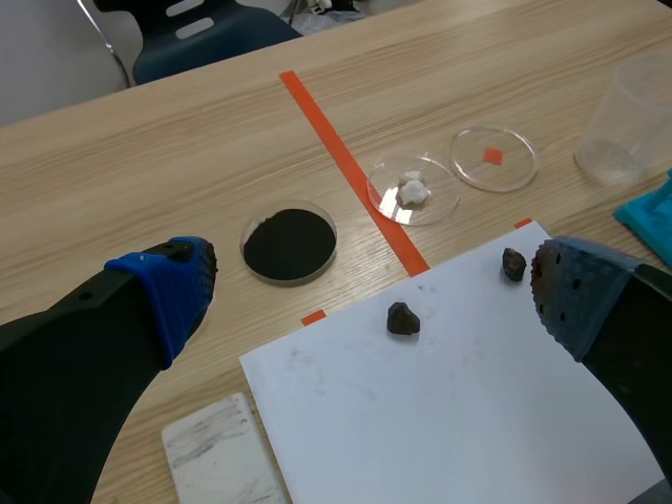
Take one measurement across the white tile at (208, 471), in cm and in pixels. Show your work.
Real size ≈ 6.3 cm
Edge pixels: (174, 486), (266, 446)
Apparent size = √((266 − 174)² + (486 − 446)²) = 100 px
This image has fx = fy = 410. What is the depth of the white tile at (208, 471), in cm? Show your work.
Distance = focal length × real size ÷ apparent size = 410 × 6.3 ÷ 100 = 25.8 cm
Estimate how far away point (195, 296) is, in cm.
10.3
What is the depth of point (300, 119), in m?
0.468
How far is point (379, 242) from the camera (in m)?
0.380
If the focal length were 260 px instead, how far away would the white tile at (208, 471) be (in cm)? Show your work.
Distance = focal length × real size ÷ apparent size = 260 × 6.3 ÷ 100 = 16.4 cm
